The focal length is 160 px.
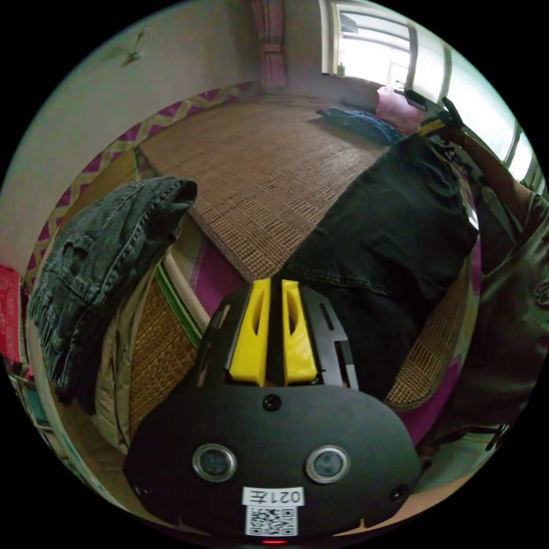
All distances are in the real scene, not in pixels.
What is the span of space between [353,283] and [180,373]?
0.289 meters

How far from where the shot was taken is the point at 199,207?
0.311 meters

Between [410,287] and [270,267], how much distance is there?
9.66 inches

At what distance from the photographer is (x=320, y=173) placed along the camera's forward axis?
354mm

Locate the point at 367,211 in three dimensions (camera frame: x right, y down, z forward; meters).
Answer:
(0.187, -0.143, 0.292)

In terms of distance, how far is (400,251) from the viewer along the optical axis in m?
0.253

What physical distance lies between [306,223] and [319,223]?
2.5 centimetres

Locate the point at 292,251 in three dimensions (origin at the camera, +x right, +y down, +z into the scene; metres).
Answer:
(0.023, -0.047, 0.268)

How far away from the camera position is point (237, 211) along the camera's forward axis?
0.304m

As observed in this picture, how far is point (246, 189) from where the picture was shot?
333 mm

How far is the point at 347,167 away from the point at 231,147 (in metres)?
0.399

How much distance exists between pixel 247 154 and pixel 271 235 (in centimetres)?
35.2

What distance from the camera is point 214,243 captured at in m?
0.275

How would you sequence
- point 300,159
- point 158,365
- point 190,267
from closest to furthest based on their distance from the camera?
point 158,365 < point 190,267 < point 300,159

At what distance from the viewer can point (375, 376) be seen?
17.7cm

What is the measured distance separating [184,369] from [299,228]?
0.975ft

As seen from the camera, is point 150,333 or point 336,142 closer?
point 150,333

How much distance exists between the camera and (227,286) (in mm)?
260

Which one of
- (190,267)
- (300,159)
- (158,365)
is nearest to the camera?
(158,365)

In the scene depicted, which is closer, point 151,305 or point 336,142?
point 151,305

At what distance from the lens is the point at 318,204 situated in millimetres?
309

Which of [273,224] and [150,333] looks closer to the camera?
[150,333]

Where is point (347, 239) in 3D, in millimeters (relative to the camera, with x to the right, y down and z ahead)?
(122, -69, 265)
